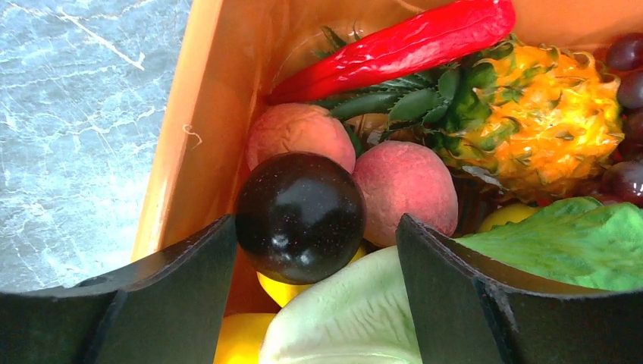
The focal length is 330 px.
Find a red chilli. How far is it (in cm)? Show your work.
Location: (459, 28)
Edges: (382, 29), (398, 76)
Apparent size = √((398 - 382)² + (76 - 29)²) = 50 px
Actual size ≈ 2.7 cm
Depth = focal length · actual size / apparent size = 330 · 2.7 / 50 = 17.8 cm
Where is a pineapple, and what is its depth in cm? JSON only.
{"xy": [512, 111], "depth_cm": 17.4}
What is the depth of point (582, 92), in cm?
17.1
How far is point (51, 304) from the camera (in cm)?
4.6
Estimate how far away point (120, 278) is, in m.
0.08
